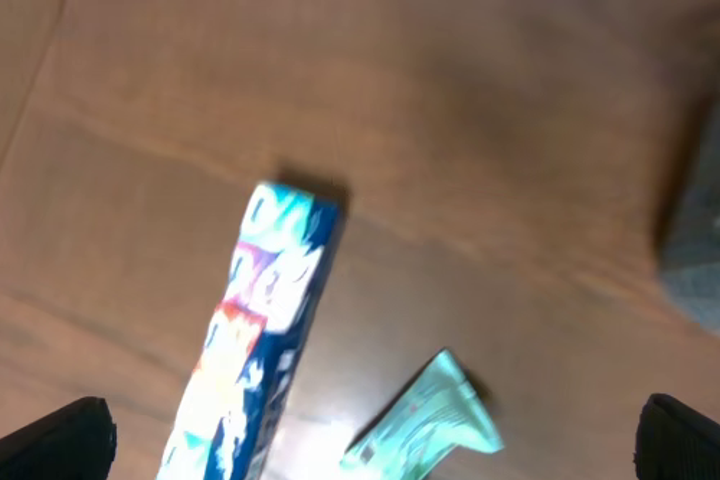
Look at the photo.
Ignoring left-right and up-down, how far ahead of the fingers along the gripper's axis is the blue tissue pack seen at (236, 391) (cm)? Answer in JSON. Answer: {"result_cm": 21.8}
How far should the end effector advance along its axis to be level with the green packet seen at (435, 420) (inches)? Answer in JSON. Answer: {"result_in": 7.9}
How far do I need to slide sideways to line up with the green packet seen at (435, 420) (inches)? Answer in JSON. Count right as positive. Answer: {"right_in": 3.1}
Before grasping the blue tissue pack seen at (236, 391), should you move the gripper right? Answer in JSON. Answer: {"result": false}
